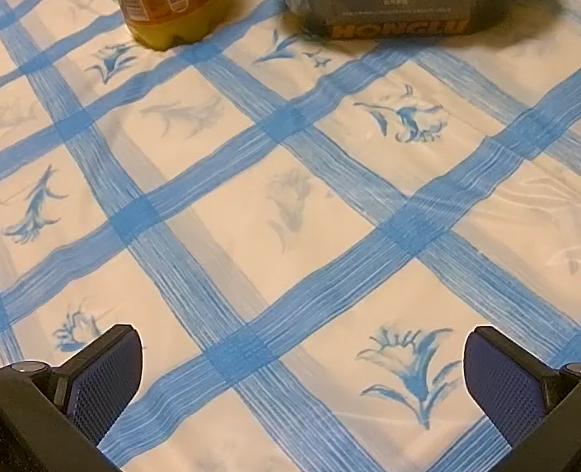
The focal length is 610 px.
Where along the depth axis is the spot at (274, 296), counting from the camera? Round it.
31 cm.
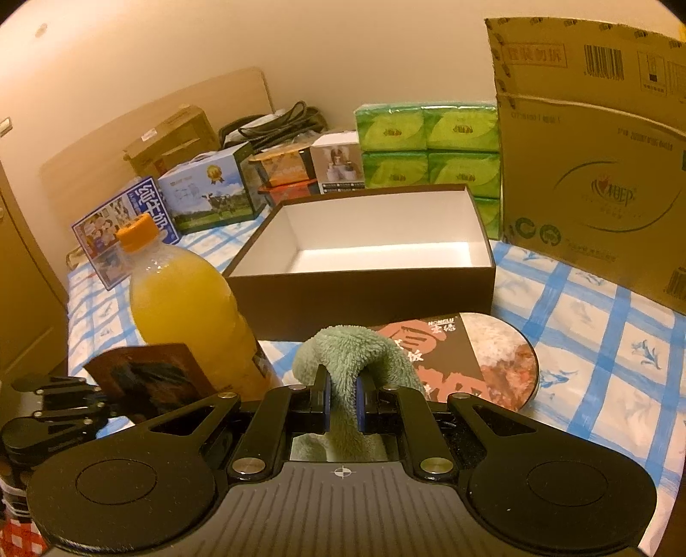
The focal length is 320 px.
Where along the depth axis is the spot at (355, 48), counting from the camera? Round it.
103 cm.
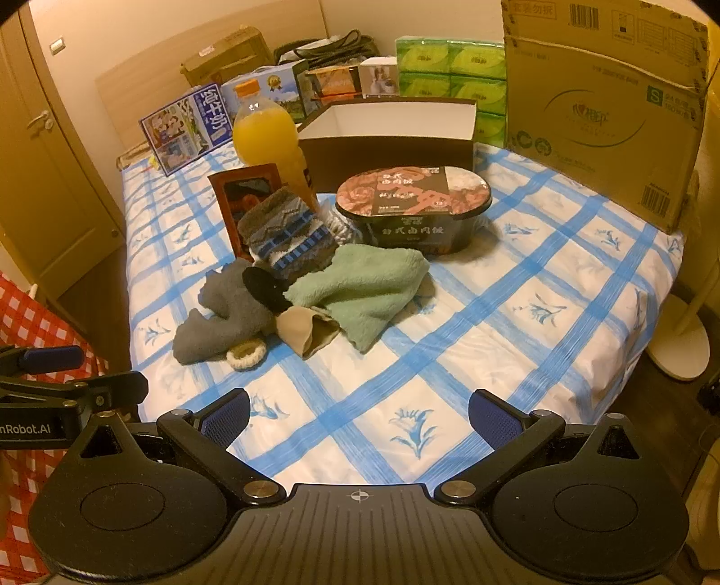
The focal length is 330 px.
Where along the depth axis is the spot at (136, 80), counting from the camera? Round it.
111 cm.
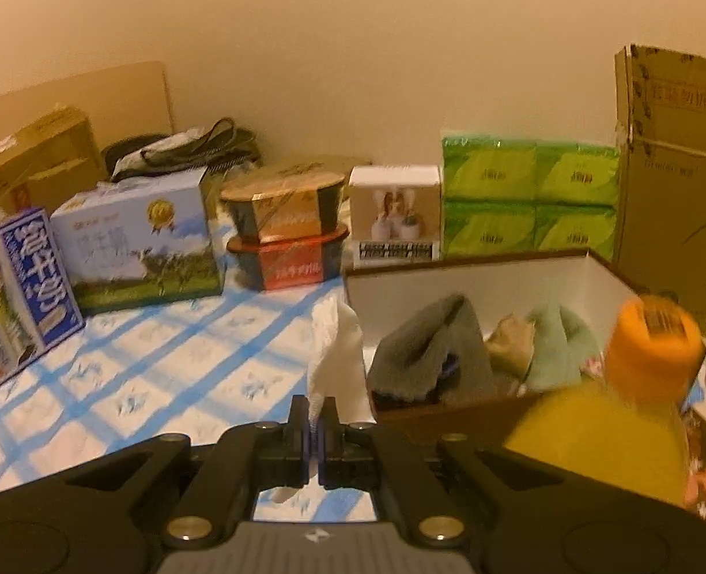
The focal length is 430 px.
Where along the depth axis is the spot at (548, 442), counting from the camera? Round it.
13 cm.
